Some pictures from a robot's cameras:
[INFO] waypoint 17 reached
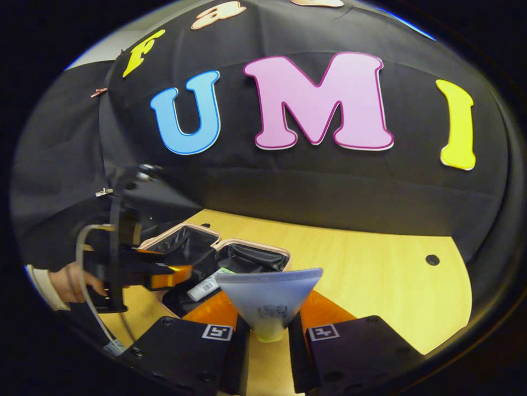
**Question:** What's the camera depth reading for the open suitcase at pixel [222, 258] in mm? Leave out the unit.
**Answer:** 476

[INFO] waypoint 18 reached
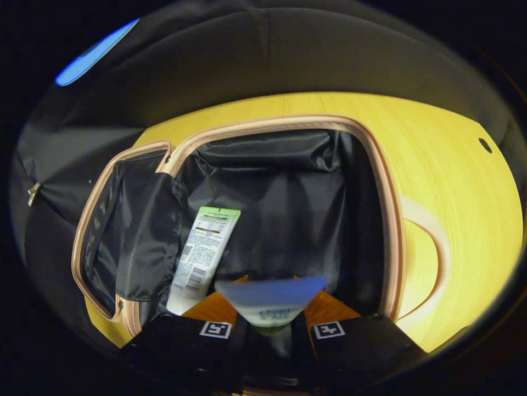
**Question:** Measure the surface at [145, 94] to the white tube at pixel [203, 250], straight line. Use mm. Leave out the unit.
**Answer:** 392

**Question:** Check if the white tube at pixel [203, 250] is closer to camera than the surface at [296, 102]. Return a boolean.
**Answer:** True

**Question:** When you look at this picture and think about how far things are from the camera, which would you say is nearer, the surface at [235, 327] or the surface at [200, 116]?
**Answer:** surface at [235, 327]

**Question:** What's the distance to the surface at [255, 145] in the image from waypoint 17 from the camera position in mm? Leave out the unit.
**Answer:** 479

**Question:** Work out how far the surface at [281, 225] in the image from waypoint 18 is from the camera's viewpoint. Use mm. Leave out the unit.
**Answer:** 175

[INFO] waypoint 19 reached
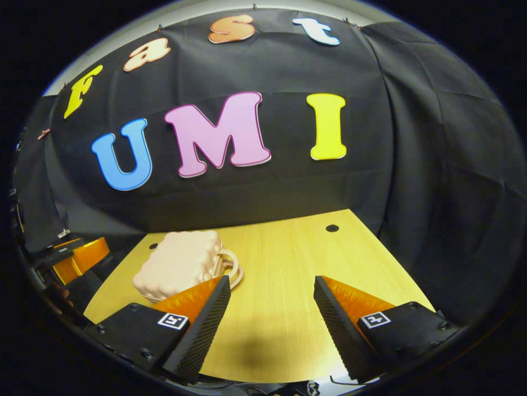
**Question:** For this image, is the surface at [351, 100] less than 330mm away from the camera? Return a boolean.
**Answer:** False

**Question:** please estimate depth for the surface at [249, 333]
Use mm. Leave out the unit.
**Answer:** 299

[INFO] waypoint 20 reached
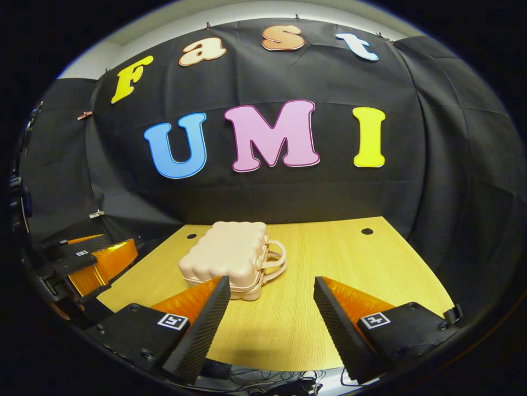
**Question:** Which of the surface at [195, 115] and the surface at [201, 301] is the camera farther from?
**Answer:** surface at [195, 115]

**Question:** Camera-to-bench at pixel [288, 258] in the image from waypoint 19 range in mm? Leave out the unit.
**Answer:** 560

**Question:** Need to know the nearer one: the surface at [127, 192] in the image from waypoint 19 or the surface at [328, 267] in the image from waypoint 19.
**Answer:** surface at [328, 267] in the image from waypoint 19

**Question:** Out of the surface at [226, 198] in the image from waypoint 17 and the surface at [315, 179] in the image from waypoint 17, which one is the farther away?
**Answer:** surface at [226, 198] in the image from waypoint 17

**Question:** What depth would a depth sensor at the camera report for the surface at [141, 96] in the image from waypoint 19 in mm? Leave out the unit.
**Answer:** 454

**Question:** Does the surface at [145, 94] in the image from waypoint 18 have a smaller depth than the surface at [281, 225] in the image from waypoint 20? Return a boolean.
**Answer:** True

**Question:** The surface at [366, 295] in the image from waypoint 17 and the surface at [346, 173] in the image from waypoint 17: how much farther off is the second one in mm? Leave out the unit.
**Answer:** 127

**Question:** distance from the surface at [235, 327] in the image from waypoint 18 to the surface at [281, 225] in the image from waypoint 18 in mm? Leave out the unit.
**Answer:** 123

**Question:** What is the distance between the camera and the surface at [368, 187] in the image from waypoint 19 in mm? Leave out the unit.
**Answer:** 725

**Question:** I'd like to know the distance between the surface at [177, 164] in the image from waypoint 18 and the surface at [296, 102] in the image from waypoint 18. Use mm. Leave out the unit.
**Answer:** 261

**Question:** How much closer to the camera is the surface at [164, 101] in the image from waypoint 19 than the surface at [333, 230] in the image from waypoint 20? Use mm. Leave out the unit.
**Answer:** 240

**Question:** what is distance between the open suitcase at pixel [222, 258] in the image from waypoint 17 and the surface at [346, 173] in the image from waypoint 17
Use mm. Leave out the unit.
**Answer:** 440

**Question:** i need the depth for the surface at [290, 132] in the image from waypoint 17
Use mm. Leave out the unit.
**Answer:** 419

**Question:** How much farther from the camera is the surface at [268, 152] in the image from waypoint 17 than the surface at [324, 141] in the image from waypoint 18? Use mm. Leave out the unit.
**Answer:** 312

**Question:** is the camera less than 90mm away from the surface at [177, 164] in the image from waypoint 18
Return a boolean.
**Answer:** False

